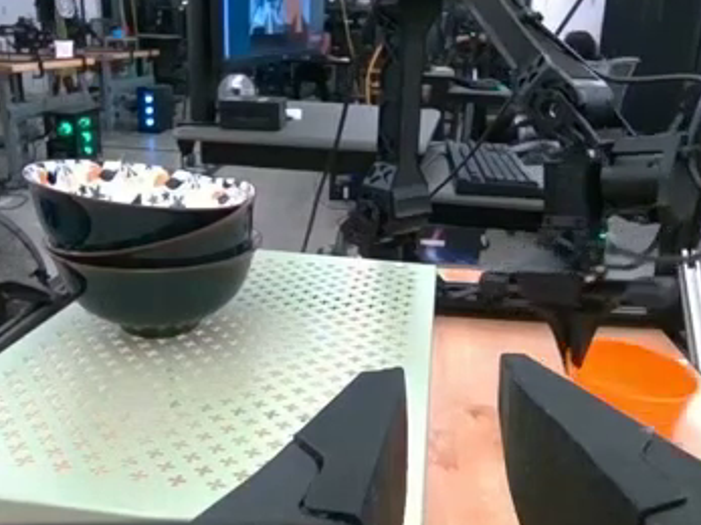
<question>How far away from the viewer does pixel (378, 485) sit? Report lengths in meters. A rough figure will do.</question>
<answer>Somewhere near 0.07 meters.</answer>
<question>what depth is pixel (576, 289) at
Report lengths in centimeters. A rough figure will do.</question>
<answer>About 55 centimeters.</answer>
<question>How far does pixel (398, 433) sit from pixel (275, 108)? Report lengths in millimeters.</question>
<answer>Close to 1190 millimeters.</answer>
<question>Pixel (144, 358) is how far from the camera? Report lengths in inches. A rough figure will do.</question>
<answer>Roughly 14 inches.</answer>
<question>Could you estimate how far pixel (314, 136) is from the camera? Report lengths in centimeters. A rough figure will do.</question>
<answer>121 centimeters from the camera.</answer>
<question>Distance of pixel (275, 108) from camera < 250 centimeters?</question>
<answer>Yes</answer>
